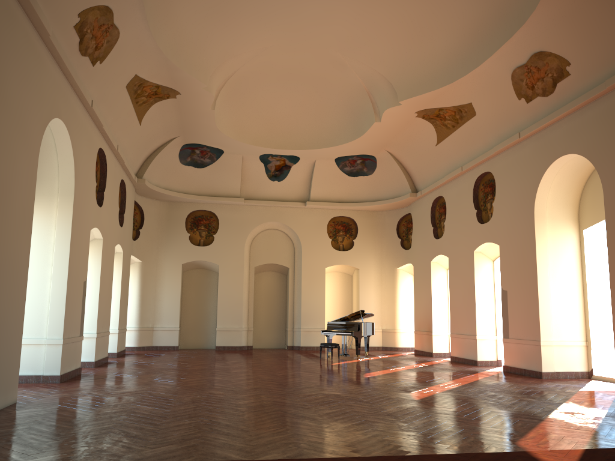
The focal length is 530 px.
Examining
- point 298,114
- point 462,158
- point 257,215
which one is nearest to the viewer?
point 462,158

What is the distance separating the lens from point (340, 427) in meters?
6.10

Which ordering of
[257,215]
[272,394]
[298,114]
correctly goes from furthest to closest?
[257,215] → [298,114] → [272,394]

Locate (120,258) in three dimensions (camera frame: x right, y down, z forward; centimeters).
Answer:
(-550, 66, 1566)

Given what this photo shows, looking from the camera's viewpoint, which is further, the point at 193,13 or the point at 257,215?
the point at 257,215

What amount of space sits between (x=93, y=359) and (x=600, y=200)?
1183cm

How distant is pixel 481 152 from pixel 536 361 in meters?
5.57

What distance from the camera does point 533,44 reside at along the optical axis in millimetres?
10499

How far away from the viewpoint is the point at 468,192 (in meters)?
14.9

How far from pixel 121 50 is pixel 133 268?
9463 millimetres

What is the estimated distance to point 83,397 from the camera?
8079 mm

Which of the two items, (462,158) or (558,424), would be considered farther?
(462,158)

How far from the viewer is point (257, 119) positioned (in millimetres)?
17345

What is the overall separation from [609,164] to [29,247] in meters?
9.75

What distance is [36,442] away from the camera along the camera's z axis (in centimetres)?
522

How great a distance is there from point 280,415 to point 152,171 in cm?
1243

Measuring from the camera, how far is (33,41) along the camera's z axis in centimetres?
766

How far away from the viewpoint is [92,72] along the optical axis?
10.3 metres

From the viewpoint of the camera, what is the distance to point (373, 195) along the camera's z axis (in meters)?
19.8

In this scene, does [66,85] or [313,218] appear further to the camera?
[313,218]

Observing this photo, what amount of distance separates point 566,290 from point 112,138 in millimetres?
10976

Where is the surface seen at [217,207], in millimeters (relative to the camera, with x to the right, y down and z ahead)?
(-3312, -1050, 19648)

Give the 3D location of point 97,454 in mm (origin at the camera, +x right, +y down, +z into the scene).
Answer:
(-1897, 1979, 4813)
